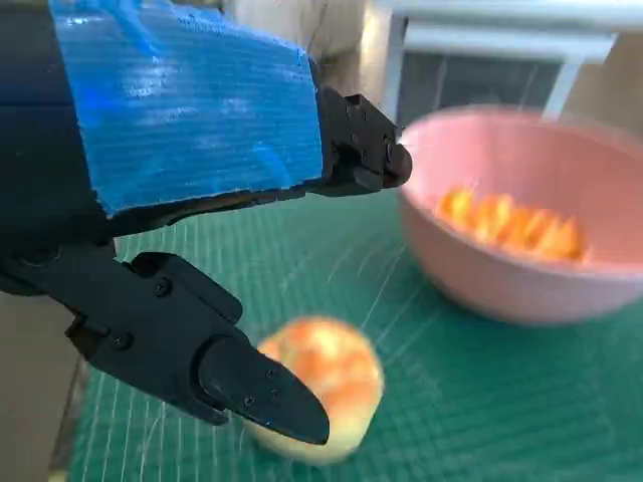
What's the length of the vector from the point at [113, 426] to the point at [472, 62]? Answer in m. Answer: Straight line: 1.297m.
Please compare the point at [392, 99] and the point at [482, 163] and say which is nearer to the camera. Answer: The point at [482, 163].
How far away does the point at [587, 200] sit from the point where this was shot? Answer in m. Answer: 0.319m from the camera.
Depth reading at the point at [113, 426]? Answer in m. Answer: 0.227m, roughly.
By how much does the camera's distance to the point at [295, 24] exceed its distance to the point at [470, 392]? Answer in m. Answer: About 1.490m.
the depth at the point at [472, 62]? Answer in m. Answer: Roughly 1.184m from the viewpoint.
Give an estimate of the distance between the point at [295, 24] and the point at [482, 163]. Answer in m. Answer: Just about 1.675m.
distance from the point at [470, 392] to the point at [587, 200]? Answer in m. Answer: Roughly 0.193m in a straight line.
